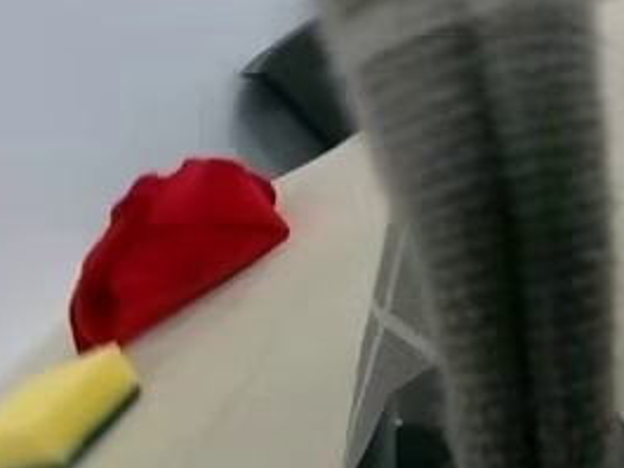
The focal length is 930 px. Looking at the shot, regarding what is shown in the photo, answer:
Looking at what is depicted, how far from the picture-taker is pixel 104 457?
0.484 meters

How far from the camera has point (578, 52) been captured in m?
0.059

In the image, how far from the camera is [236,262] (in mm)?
663

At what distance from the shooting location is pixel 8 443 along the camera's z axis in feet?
1.697

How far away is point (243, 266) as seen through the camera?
670 millimetres

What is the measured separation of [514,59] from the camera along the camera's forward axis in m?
0.058

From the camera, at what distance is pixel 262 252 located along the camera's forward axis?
672 millimetres

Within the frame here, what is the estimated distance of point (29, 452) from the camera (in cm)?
50.5
